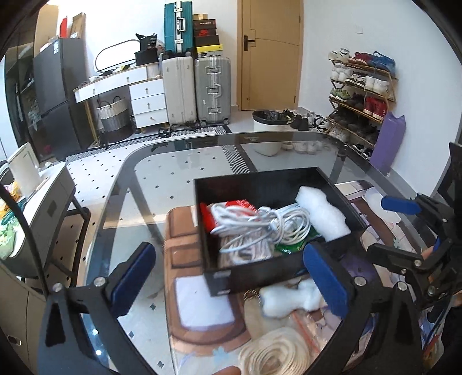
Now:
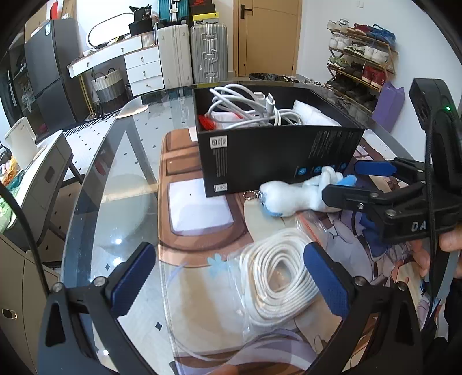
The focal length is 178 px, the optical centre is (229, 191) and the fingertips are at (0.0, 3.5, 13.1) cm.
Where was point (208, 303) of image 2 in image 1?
out of view
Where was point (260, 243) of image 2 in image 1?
[256, 344]
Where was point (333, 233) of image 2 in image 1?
[322, 323]
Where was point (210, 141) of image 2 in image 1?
[215, 274]
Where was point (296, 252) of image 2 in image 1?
[286, 350]
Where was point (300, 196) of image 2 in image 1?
[295, 300]
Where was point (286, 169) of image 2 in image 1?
[284, 271]
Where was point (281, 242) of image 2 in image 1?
[274, 343]
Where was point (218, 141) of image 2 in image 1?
[222, 273]
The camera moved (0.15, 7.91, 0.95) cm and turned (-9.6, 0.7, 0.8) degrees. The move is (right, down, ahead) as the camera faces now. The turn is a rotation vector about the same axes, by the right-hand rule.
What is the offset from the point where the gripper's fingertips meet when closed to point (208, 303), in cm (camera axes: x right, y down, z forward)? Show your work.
Match in image 1: out of view, so can't triangulate
Depth by eye ≈ 11.2 cm
Right of the camera ≈ -1.6 cm
Down from the camera ≈ 8.3 cm
From the fingertips = (right, down, depth) - fingertips = (-1.6, 8.3, 11.2) - (0.0, 3.5, 13.1) = (-1.6, 4.8, -1.9) cm
Would the fingertips close on that exact spot? no
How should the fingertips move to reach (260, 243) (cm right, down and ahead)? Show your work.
Match in image 1: (256, 344)
Lens distortion: too large to triangulate
Depth by eye ≈ 12.6 cm
Right of the camera ≈ 2.3 cm
Down from the camera ≈ 3.8 cm
From the fingertips = (right, down, depth) - fingertips = (2.3, 3.8, 12.6) - (0.0, 3.5, 13.1) = (2.3, 0.3, -0.5) cm
Would the fingertips close on that exact spot? maybe
